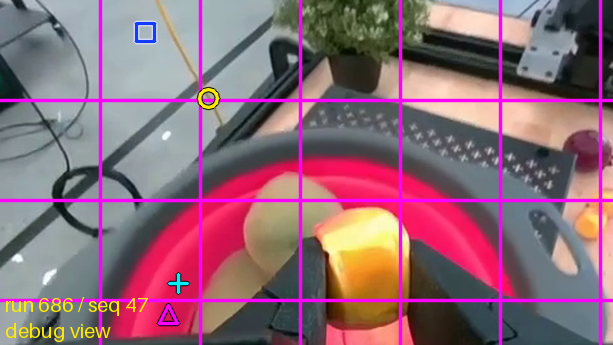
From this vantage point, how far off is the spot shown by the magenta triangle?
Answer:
0.216m
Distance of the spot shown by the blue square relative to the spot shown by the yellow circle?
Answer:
0.918m
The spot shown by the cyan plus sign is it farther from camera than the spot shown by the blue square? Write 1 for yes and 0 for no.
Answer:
0
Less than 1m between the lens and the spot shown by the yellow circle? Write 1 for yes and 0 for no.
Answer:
0
